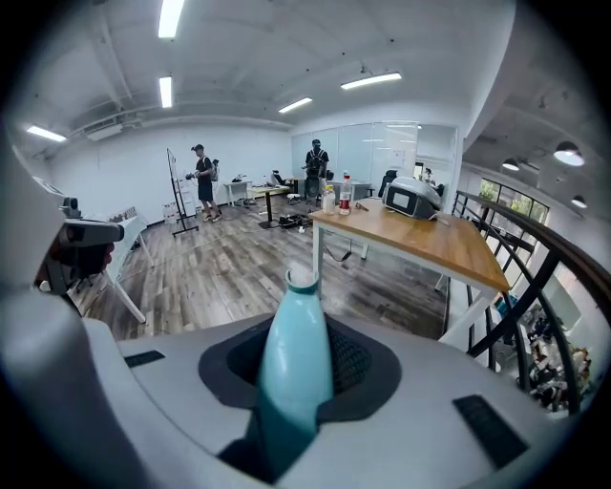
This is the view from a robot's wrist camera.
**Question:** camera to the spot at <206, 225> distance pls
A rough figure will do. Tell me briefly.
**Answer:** Approximately 3.0m.

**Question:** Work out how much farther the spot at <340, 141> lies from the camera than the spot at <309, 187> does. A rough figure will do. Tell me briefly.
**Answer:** Roughly 0.7m farther from the camera.

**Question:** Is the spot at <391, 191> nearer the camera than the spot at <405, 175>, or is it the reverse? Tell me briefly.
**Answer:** The spot at <391, 191> is closer to the camera.

